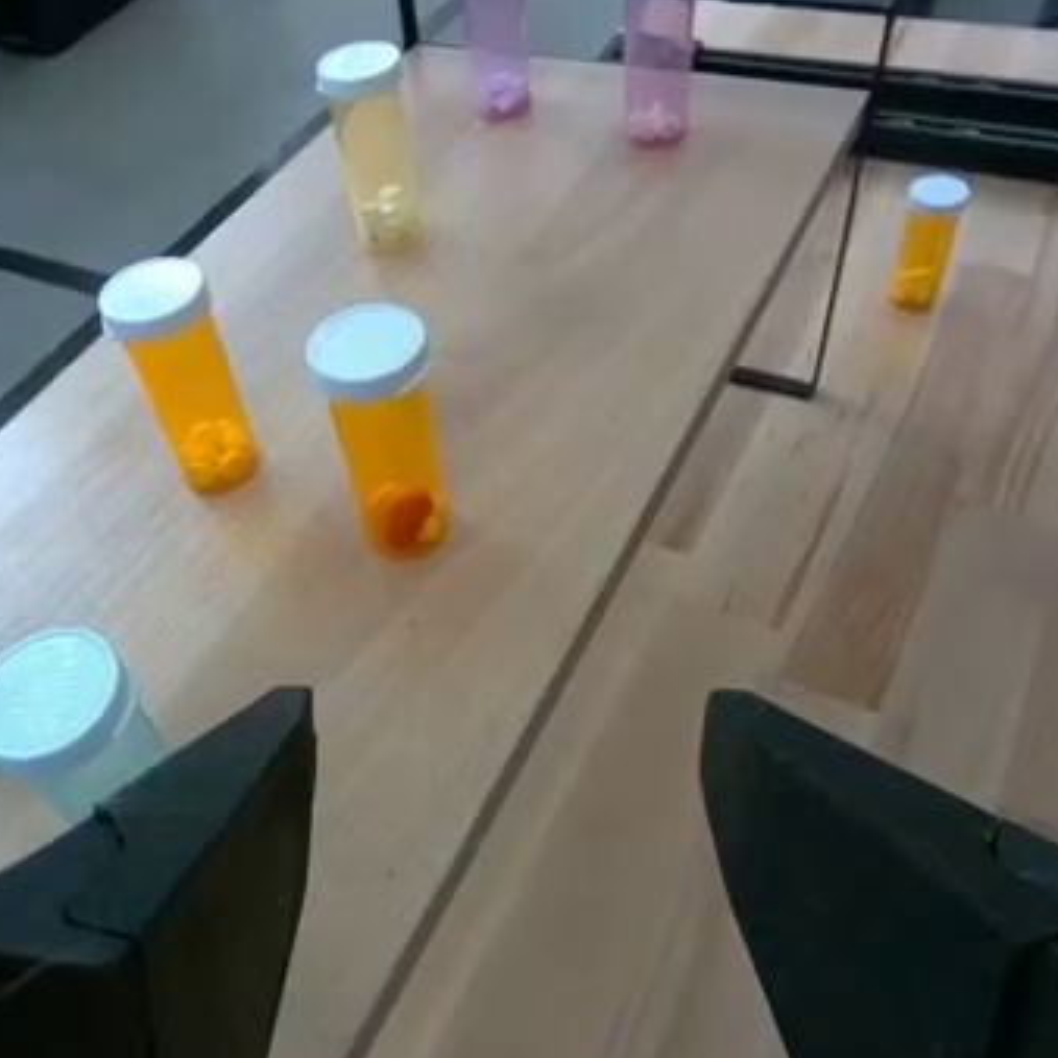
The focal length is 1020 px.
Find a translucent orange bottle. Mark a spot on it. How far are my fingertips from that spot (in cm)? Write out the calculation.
Where the fingertips would meet: pixel (529, 739), depth: about 11.0 cm
Translucent orange bottle: pixel (154, 305), depth: about 24.2 cm
Forward = object depth - fingertip depth = 24.2 - 11.0 = 13.2 cm
Right of the fingertips: about -7.7 cm
Down from the fingertips: about -8.0 cm
Distance = sqrt(forward^2 + right^2 + down^2) = sqrt(13.2^2 + (-7.7)^2 + (-8.0)^2) = 17.2 cm
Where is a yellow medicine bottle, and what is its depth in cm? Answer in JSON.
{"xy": [370, 345], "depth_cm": 22.0}
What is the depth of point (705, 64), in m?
0.652
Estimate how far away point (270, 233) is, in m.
0.364
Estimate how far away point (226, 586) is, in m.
0.260
